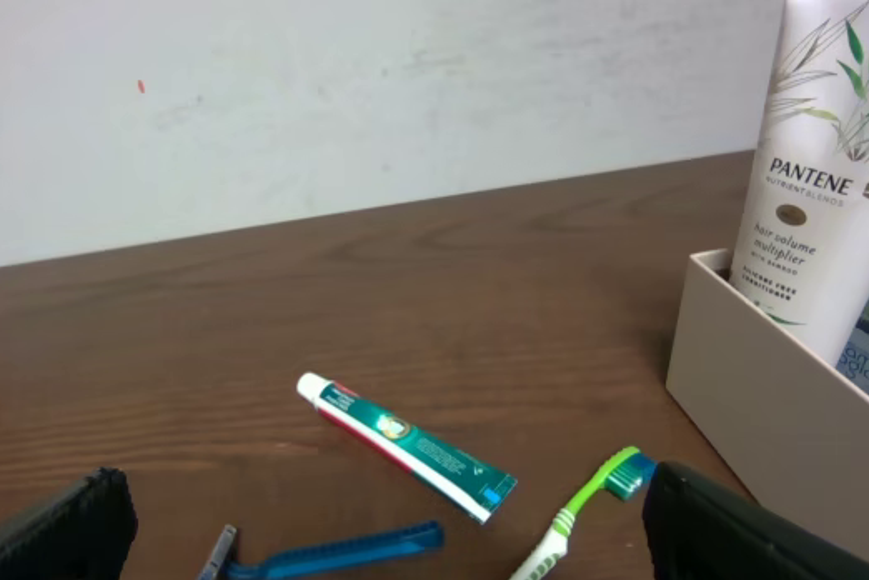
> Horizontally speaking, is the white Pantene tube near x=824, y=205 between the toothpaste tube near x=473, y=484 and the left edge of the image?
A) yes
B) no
B)
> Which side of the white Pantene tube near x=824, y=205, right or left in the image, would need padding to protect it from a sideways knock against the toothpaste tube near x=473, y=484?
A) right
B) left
B)
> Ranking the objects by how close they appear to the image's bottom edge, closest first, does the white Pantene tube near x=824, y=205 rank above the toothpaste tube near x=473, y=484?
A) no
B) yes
A)
